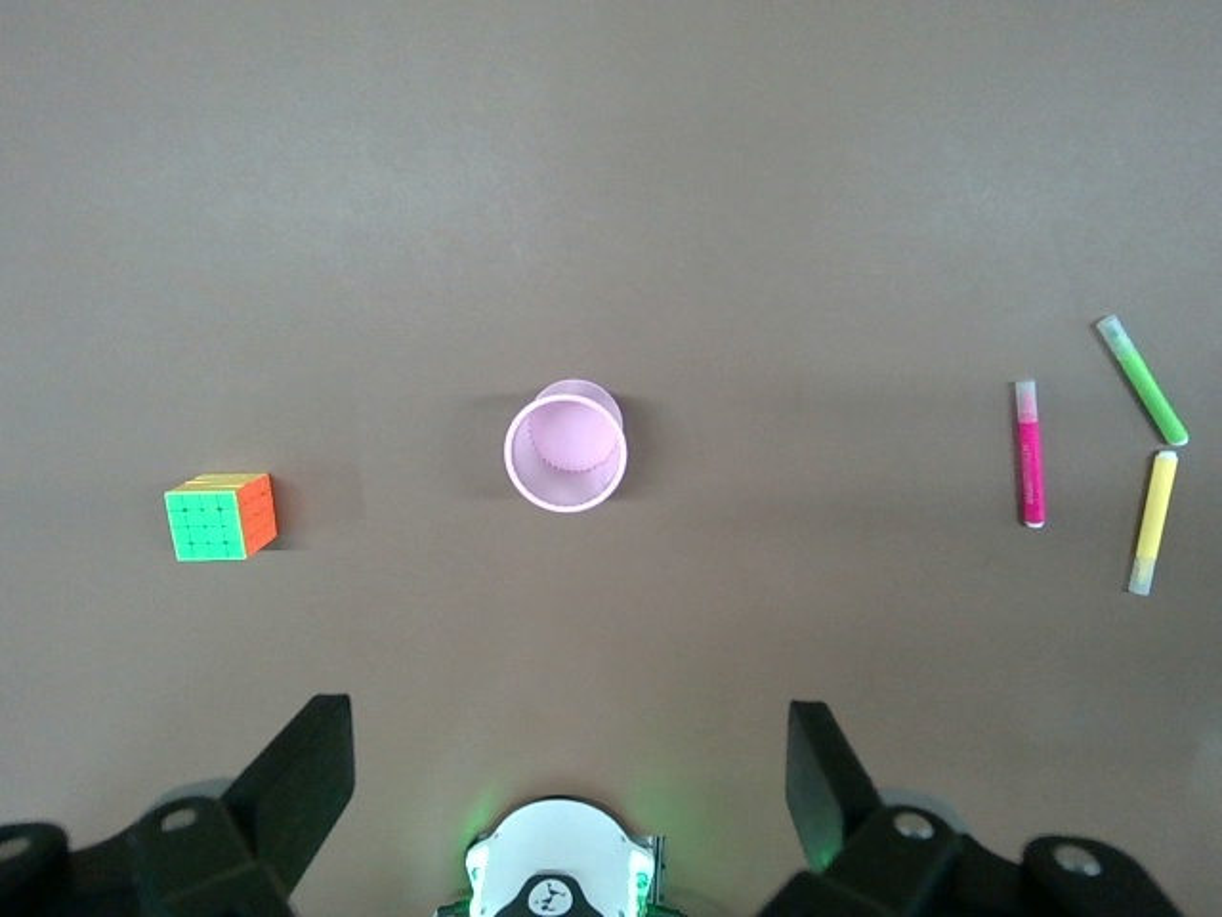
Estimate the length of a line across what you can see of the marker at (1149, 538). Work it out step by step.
Actual size ~ 12.9 cm
Edge pixels: (1139, 592), (1167, 452)
Apparent size = sqrt((1167 - 1139)**2 + (592 - 452)**2) = 143 px
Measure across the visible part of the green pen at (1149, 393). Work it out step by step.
Actual size ~ 12.9 cm
Edge pixels: (1104, 317), (1180, 443)
Apparent size = sqrt((1180 - 1104)**2 + (443 - 317)**2) = 147 px
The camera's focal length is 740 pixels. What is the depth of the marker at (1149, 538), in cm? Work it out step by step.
Depth = focal length * actual size / apparent size = 740 * 12.9 / 143 = 66.8 cm
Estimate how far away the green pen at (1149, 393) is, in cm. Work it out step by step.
Depth = focal length * actual size / apparent size = 740 * 12.9 / 147 = 64.9 cm
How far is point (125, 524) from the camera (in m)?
0.669
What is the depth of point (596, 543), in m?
0.665
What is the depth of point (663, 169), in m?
0.590
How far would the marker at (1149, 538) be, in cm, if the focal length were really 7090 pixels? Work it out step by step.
Depth = focal length * actual size / apparent size = 7090 * 12.9 / 143 = 639.6 cm
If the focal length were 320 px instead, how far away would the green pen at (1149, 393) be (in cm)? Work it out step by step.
Depth = focal length * actual size / apparent size = 320 * 12.9 / 147 = 28.1 cm
